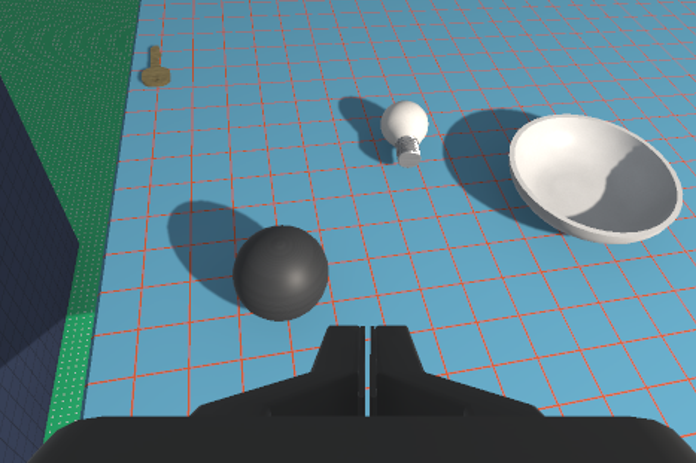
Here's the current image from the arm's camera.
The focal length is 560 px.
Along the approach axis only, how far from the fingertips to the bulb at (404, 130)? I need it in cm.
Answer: around 21.0 centimeters
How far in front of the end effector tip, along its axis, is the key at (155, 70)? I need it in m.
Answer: around 0.268 meters
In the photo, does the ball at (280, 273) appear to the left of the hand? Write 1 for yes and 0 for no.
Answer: 1
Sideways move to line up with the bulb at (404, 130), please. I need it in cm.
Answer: right 2.1 centimeters
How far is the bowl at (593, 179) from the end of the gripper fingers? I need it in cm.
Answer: around 25.6 centimeters
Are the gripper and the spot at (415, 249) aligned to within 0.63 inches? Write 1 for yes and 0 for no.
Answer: 0
